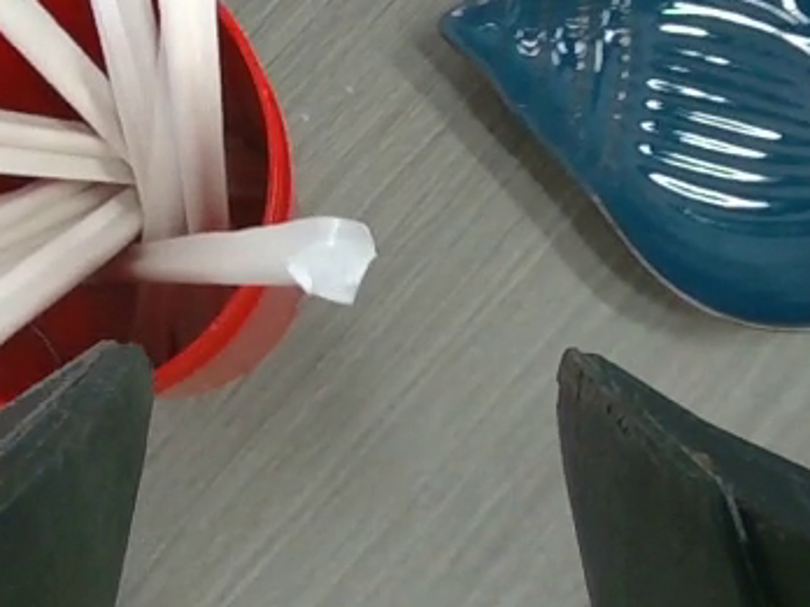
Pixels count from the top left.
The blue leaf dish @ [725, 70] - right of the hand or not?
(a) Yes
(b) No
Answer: a
